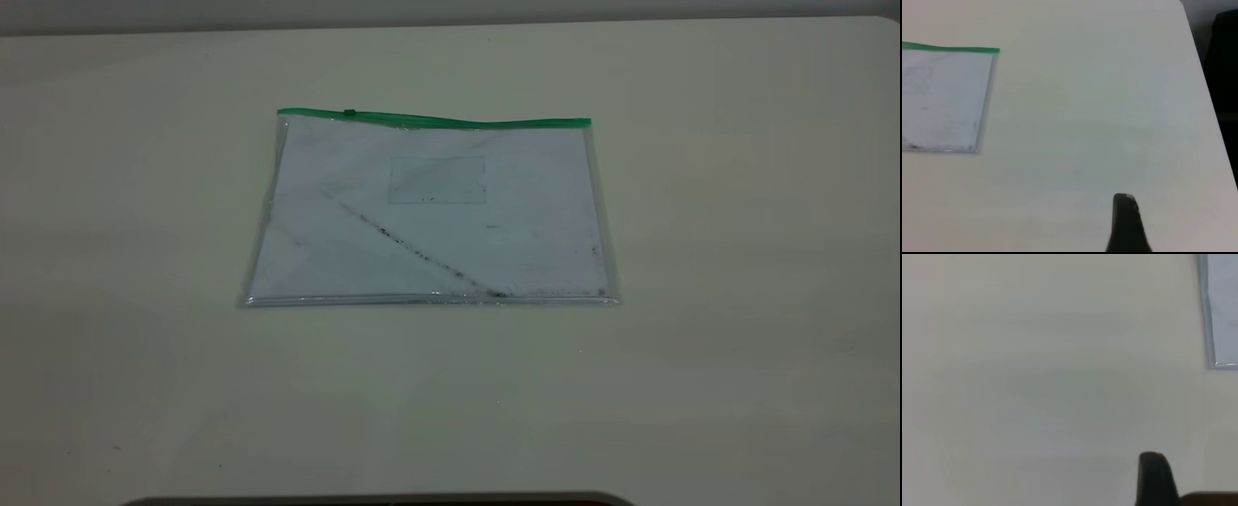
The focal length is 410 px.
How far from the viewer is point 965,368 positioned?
0.53 meters

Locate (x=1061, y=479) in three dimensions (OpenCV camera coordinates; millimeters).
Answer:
(-10, 115, 472)

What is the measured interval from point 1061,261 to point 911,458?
332mm

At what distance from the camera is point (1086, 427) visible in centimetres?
49.6

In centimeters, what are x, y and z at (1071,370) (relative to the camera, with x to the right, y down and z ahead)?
(0.2, -1.3, 52.8)

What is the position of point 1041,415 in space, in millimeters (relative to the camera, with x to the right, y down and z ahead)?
(-35, 44, 503)

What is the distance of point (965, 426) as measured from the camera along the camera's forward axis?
499 millimetres

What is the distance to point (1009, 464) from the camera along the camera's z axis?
1.575 feet

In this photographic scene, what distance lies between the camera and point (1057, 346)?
0.54m

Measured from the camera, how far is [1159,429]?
494mm

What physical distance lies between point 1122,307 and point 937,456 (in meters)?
0.31

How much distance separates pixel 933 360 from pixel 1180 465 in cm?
33.4

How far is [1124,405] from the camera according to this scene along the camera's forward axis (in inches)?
19.96

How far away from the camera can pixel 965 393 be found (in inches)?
20.33

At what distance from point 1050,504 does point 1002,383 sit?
16.1 cm

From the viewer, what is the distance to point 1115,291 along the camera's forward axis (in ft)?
1.89

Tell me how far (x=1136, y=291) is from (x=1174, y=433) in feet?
0.68

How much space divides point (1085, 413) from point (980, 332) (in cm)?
17.9
